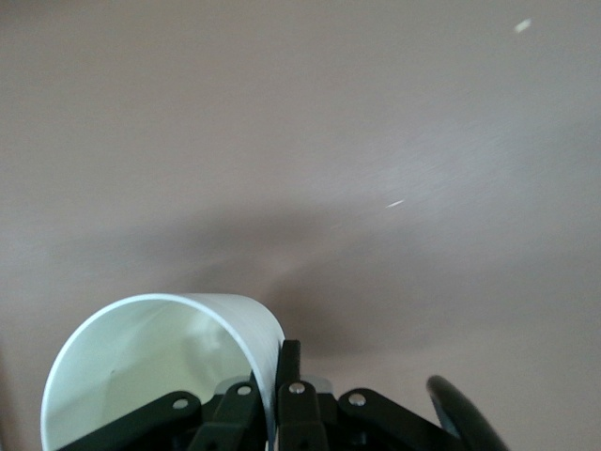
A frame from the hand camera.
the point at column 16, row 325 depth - 0.25 m
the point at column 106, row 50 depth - 0.24 m
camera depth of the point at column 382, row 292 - 0.22 m
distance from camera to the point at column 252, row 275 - 0.23 m
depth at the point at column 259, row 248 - 0.23 m
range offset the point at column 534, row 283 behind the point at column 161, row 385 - 0.05 m
